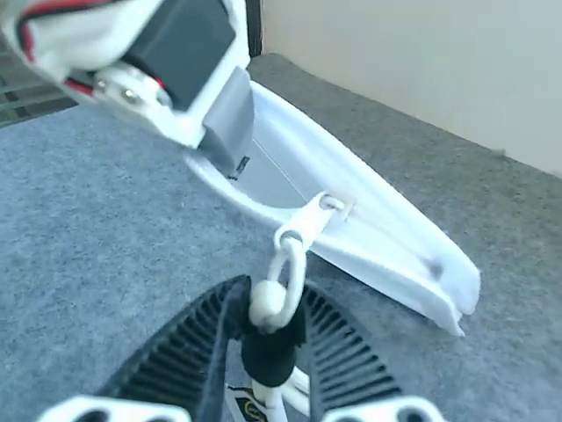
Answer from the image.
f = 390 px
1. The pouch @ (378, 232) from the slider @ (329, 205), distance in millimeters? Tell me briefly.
About 16 mm apart.
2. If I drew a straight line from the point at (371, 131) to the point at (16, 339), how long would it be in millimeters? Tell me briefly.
About 412 mm apart.
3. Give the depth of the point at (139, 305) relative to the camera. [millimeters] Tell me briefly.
About 292 mm from the camera.
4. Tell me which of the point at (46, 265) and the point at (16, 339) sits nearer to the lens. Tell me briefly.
The point at (16, 339), by the look of it.
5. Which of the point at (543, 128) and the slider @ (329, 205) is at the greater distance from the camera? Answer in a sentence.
The point at (543, 128) is further.
